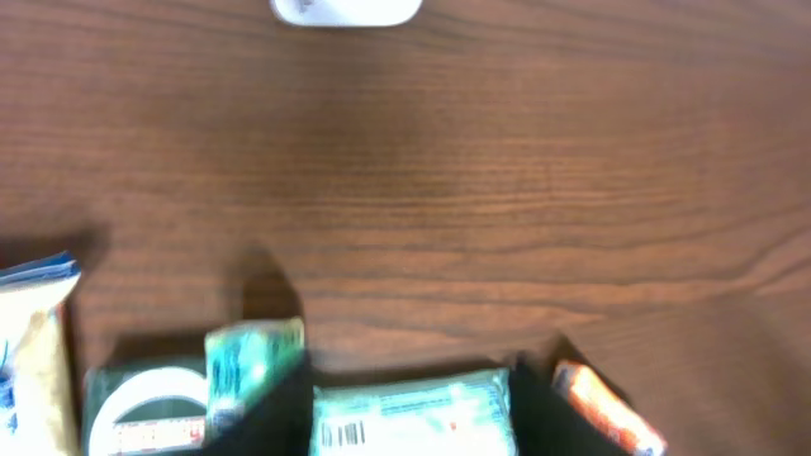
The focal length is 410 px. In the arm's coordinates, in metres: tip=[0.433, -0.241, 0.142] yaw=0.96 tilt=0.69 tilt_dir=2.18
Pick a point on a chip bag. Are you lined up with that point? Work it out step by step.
Chip bag: pixel (38, 424)
Spot straight below the gripper: (333, 334)
Offset right in the picture ≈ -0.122 m
Offset up in the picture ≈ -0.034 m
Picture right, in the arm's axes = (cos(yaw), sin(yaw)) = (cos(0.96), sin(0.96)) = (0.574, 0.819)
Picture up, in the arm's axes = (-sin(yaw), cos(yaw)) = (-0.819, 0.574)
Move = offset right × picture right + offset up × picture up = -0.122 × (0.574, 0.819) + (-0.034) × (-0.819, 0.574) = (-0.042, -0.119) m
New position = tip + move = (0.433, -0.241) + (-0.042, -0.119) = (0.391, -0.360) m
Length of the move = √((-0.042)² + (-0.119)²) = 0.126 m
Lined up (within 0.02 m)? 0.126 ≥ 0.02, so no
